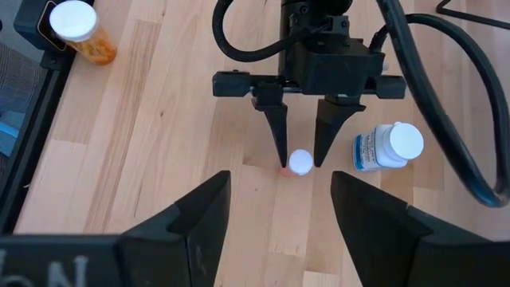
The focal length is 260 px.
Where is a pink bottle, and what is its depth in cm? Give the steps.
Location: (299, 163)
Edges: (288, 159), (307, 172)
Size in pixels = √((307 - 288)² + (172 - 159)²) = 23 px
Real size ≈ 2.4 cm
Distance from the camera = focal length × real size / size in pixels = 260 × 2.4 / 23 = 27.1 cm
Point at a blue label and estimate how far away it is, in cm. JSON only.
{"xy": [366, 151], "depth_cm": 30.9}
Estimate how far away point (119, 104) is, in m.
0.33
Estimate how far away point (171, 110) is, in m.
0.33
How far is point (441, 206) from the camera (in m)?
0.35
